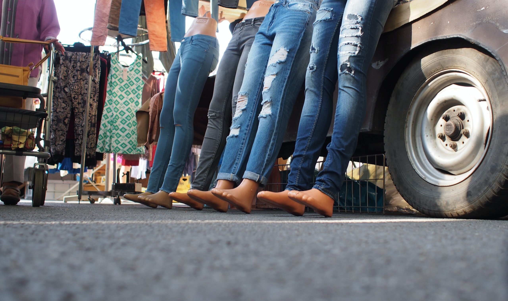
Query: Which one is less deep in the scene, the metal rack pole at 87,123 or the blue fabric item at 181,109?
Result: The blue fabric item is closest.
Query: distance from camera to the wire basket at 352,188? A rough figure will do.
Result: It's about 287 centimetres away.
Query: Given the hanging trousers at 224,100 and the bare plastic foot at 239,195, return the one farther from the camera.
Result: I think the hanging trousers.
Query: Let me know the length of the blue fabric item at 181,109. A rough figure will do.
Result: Probably 91 centimetres.
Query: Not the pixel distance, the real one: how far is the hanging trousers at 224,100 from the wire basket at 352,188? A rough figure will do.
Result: Somewhere around 80 centimetres.
